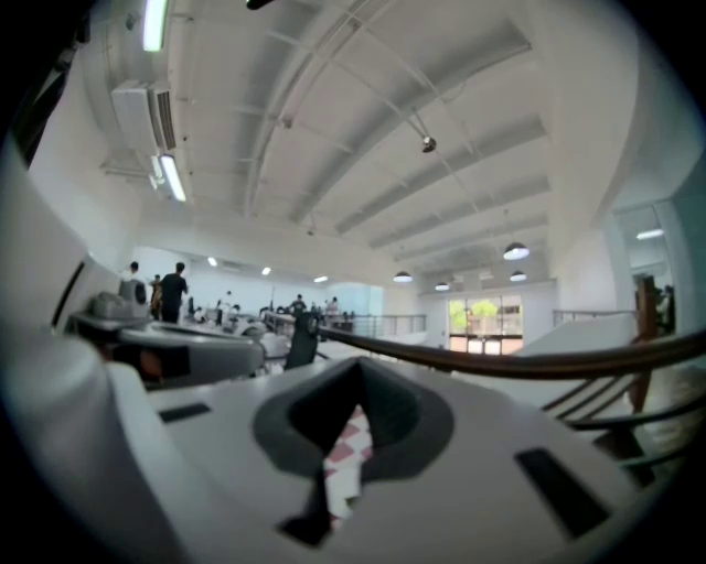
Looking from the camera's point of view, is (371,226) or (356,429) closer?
(356,429)

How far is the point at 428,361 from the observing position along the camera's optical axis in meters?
0.587

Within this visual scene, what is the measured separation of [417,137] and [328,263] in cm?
415.9

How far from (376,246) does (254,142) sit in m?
4.825

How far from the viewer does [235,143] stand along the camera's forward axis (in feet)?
6.594

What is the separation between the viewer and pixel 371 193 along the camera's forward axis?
372.7cm

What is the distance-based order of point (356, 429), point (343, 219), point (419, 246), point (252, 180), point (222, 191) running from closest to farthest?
point (356, 429)
point (252, 180)
point (222, 191)
point (343, 219)
point (419, 246)

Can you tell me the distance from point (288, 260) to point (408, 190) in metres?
3.738

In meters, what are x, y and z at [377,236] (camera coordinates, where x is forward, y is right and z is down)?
(5.797, 0.712, -1.503)

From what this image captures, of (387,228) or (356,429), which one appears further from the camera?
(387,228)

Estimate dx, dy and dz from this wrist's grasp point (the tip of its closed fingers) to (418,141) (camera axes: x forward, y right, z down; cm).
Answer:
(213.4, 103.0, -236.5)

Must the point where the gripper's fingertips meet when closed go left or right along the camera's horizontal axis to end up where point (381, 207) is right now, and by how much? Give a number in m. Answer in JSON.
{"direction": "right", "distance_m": 0.600}

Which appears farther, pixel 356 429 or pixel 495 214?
pixel 495 214

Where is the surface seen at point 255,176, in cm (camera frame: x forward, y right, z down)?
(256.2, -194.0, -192.5)

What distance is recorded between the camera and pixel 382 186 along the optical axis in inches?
137.02

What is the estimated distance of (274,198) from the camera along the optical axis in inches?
144.67

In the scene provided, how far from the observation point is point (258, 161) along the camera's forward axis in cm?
223.0

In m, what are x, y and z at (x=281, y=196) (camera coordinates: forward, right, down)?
(3.615, -1.860, -2.001)

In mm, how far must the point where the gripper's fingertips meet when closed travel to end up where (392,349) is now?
714

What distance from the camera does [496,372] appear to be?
393mm

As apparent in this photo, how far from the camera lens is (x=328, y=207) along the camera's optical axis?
14.268 feet

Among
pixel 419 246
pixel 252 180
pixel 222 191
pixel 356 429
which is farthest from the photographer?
pixel 419 246

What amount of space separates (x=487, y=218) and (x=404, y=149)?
3.104 metres

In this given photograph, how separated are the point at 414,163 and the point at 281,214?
3.693m

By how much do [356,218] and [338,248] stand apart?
127.8 centimetres

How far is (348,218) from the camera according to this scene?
4.964m

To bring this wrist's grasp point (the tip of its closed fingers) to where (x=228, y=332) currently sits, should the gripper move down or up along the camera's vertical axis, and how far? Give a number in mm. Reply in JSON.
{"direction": "down", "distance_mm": 448}
